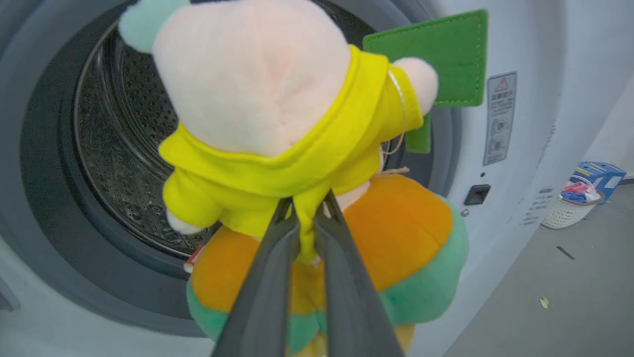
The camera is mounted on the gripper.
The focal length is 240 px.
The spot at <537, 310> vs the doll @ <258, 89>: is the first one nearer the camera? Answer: No
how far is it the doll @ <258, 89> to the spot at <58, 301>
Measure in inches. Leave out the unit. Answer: 10.1
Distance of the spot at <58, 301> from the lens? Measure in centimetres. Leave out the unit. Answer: 18.6
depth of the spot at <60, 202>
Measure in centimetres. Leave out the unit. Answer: 17.6
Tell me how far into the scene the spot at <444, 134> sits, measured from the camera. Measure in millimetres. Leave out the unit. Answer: 186
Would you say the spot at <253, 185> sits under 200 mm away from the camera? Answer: Yes
